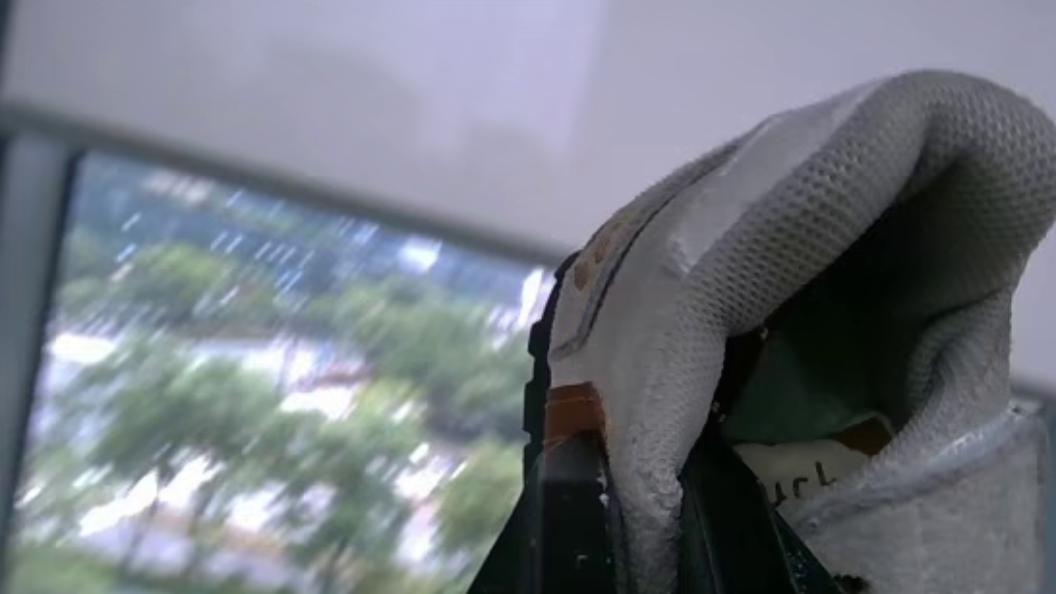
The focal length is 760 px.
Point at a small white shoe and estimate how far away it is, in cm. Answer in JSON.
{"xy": [884, 478], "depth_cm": 8.3}
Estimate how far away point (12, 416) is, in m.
0.673
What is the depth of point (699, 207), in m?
0.080
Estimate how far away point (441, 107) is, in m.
0.679
